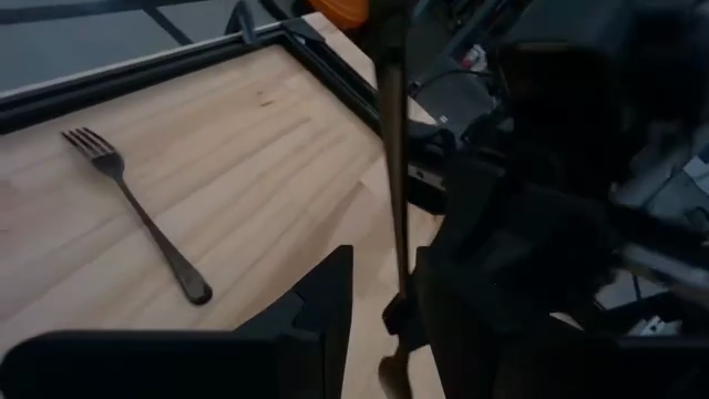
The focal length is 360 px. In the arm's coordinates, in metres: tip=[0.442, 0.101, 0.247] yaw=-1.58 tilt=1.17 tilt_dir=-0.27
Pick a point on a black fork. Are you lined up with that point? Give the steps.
Black fork: at (164, 245)
Going straight down, the gripper lands: below the picture
Offset right in the picture ≈ -0.066 m
Offset up in the picture ≈ 0.127 m
Picture right, in the arm's axes = (cos(yaw), sin(yaw)) = (cos(-1.58), sin(-1.58)) = (-0.009, -1.000)
Picture up, in the arm's axes = (-sin(yaw), cos(yaw)) = (1.000, -0.009)
Move = offset right × picture right + offset up × picture up = -0.066 × (-0.009, -1.000) + 0.127 × (1.000, -0.009) = (0.128, 0.065) m
Target = tip + move = (0.442, 0.101) + (0.128, 0.065) = (0.570, 0.166) m
Length of the move = √(0.128² + 0.065²) = 0.144 m
Lined up (within 0.02 m)? 0.144 ≥ 0.02, so no
